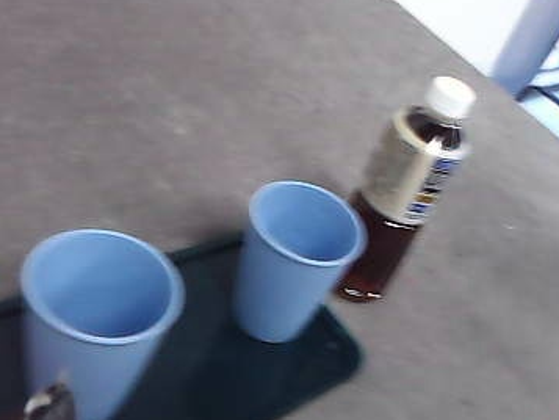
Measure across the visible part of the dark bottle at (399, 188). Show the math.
Physical span ≈ 6.2 cm
Edge pixels: (365, 167), (432, 208)
Apparent span = √((432 - 365)² + (208 - 167)²) = 79 px
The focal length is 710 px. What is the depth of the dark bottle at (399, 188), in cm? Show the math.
Distance from the camera = focal length · physical span / apparent span = 710 · 6.2 / 79 = 55.7 cm
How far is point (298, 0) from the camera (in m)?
1.048
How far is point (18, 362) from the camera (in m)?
0.468
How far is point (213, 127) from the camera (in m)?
0.744
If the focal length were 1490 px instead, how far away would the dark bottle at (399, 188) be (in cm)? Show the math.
Distance from the camera = focal length · physical span / apparent span = 1490 · 6.2 / 79 = 116.9 cm
